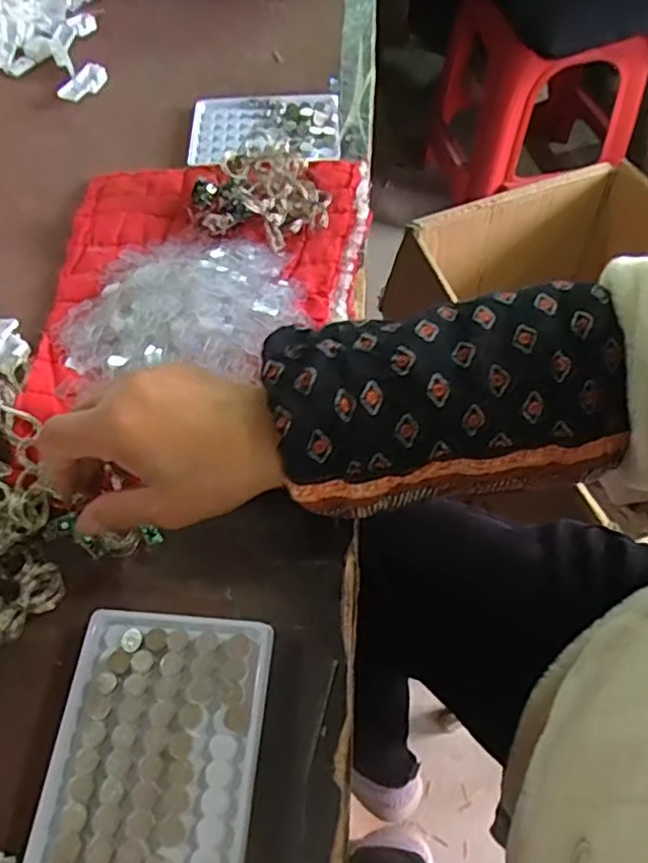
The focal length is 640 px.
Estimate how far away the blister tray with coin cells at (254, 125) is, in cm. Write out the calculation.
Edge pixels: (190, 132), (339, 127)
Actual span ~ 13.2 cm
Span in pixels = sqrt((339 - 190)**2 + (132 - 127)**2) = 149 px
Distance = focal length * actual span / span in pixels = 640 * 13.2 / 149 = 56.7 cm
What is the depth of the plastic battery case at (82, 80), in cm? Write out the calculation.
Edge pixels: (62, 100), (103, 66)
Actual span ~ 5.1 cm
Span in pixels = sqrt((103 - 62)**2 + (100 - 66)**2) = 53 px
Distance = focal length * actual span / span in pixels = 640 * 5.1 / 53 = 61.6 cm
